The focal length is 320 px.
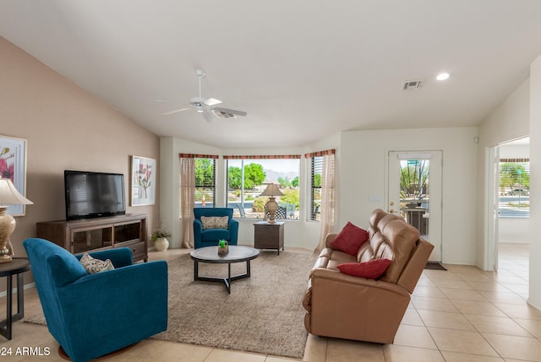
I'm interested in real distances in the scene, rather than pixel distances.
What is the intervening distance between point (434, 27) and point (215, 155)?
514 cm

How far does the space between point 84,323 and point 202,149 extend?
5093 millimetres

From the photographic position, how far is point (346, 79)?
3875 millimetres

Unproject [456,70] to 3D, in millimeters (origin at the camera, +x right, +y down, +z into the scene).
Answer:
(2122, -1262, 3605)

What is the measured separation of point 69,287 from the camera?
2121 mm

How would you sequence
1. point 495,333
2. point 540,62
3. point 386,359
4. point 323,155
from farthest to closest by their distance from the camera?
1. point 323,155
2. point 540,62
3. point 495,333
4. point 386,359

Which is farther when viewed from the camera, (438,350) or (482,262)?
(482,262)

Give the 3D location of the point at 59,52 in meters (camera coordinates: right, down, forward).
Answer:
(-2.53, -1.54, 3.77)

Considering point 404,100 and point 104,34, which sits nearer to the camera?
point 104,34

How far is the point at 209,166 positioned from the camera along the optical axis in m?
7.13

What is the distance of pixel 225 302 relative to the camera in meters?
3.46

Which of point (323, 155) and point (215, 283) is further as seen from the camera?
point (323, 155)

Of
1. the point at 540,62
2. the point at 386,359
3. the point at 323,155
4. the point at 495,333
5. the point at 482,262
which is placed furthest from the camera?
the point at 323,155

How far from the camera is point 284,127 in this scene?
18.5ft

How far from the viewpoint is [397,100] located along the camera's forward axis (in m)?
4.44

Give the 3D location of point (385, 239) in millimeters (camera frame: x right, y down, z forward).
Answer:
(1109, 558, 3049)

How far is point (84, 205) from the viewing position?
4470mm

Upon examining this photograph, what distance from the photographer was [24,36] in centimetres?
354

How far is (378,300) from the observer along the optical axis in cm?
248

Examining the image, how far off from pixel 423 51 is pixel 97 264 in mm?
3577

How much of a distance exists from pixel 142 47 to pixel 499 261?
648 centimetres

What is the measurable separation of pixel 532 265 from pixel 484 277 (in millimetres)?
1122

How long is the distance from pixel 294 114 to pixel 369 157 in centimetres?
164
